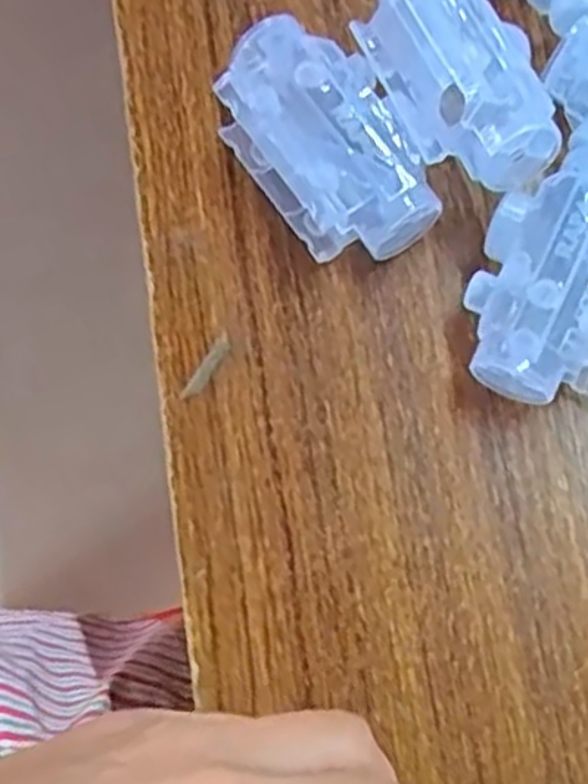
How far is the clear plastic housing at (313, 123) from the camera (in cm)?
26.0
